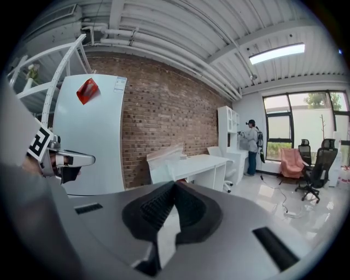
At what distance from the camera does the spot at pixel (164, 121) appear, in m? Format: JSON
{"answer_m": 1.294}
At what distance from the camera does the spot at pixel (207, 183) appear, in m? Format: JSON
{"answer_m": 1.235}
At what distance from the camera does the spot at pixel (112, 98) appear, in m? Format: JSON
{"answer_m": 0.429}
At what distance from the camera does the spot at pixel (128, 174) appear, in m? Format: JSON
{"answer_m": 1.024}
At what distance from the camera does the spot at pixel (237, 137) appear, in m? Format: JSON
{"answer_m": 2.292}
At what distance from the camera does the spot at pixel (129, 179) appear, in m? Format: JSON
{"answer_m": 1.029}
